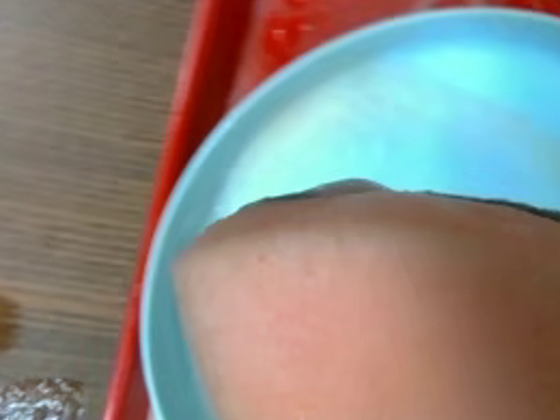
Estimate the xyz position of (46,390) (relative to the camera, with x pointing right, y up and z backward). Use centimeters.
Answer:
(-7.1, -5.7, -22.6)

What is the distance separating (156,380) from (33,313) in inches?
1.80

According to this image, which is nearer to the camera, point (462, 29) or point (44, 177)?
point (462, 29)

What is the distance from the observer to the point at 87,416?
228 mm

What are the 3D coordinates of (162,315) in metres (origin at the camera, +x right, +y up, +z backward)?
(-0.032, -0.030, -0.202)

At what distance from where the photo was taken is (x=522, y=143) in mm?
199

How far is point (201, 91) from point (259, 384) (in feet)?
0.395

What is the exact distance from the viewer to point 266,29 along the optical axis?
195mm

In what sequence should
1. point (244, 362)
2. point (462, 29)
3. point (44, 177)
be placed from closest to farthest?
point (244, 362), point (462, 29), point (44, 177)

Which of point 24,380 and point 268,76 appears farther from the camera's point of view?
point 24,380

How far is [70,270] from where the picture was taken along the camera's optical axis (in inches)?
8.55

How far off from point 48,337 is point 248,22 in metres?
0.111

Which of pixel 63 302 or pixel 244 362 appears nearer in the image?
pixel 244 362

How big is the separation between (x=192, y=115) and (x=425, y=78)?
6.4cm

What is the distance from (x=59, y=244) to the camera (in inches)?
8.49

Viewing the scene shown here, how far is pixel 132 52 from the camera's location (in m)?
0.203

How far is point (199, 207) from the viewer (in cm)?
19.9

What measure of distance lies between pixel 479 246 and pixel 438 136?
121 mm

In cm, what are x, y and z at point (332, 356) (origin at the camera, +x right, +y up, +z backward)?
(0.6, -1.7, -8.2)

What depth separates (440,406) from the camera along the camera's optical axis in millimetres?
79

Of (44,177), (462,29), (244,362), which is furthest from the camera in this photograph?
(44,177)

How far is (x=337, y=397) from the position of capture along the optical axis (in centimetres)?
8.2

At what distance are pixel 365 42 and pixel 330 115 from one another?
2.3 centimetres
